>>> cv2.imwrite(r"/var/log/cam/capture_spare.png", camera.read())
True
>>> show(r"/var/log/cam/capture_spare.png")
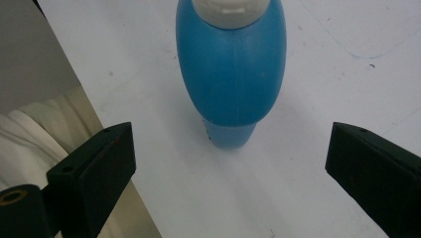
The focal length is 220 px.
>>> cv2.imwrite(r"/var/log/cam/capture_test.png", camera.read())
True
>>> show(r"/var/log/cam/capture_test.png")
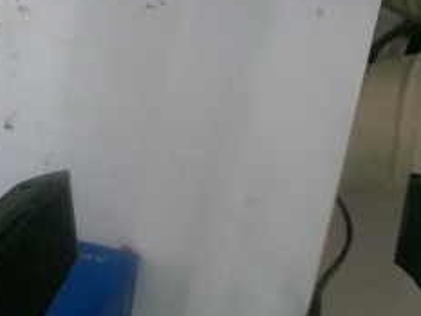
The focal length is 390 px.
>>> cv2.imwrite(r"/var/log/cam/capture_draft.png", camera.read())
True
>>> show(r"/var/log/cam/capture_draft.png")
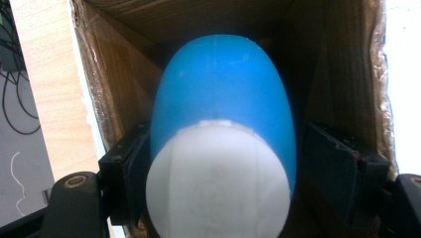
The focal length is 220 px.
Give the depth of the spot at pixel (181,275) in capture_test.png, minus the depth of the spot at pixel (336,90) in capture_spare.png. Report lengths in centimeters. 5.2 centimetres
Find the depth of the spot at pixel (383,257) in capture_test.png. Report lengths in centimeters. 101.6 centimetres
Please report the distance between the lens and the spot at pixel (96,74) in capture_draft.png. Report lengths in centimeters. 8.1 centimetres
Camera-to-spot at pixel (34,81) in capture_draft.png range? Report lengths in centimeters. 28.8 centimetres
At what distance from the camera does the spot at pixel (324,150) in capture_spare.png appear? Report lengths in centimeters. 24.3 centimetres
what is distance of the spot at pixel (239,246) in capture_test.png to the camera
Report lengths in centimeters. 30.6 centimetres
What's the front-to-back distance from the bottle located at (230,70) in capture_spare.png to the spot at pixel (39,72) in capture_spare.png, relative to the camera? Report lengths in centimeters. 100.7 centimetres
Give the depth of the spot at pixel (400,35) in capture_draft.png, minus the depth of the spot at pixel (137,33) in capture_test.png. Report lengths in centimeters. -8.3 centimetres
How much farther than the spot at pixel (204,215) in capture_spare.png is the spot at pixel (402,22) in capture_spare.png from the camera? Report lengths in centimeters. 4.4 centimetres
